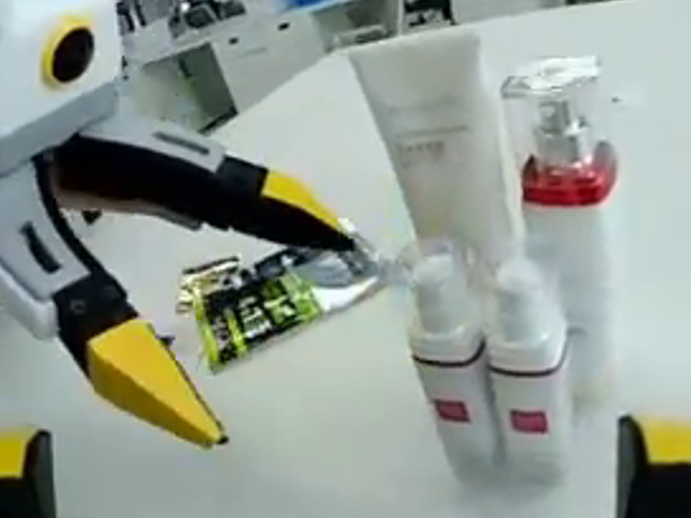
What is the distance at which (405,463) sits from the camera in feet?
0.863

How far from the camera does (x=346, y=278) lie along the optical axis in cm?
42.4

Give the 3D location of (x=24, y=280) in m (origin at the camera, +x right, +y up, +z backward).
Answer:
(-0.107, -0.010, -0.156)

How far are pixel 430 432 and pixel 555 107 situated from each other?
0.584 feet

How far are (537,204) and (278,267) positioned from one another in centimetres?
29.6

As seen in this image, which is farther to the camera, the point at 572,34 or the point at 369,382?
the point at 572,34

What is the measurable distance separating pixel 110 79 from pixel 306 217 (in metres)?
0.104

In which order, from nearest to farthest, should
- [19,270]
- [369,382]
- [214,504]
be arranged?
[19,270] → [214,504] → [369,382]

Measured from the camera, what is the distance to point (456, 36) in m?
0.193

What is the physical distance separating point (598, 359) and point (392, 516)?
12.3 centimetres

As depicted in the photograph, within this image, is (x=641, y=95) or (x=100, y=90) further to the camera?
(x=641, y=95)

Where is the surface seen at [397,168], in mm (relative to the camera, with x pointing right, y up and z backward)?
(24, 40, -238)

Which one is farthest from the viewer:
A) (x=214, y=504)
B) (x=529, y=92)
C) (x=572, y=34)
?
(x=572, y=34)

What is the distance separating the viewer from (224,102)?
399.7 cm

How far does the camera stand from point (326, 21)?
8.978 feet

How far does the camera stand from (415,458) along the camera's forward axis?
0.264m

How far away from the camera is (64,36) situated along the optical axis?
0.158 metres

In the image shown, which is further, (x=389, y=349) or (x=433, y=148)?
(x=389, y=349)

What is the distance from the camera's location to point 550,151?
0.639 ft

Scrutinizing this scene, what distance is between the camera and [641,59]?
606mm

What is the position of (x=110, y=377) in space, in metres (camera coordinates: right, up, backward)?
(-0.073, -0.038, -0.153)

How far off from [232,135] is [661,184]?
0.720 m

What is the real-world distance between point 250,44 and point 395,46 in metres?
2.962
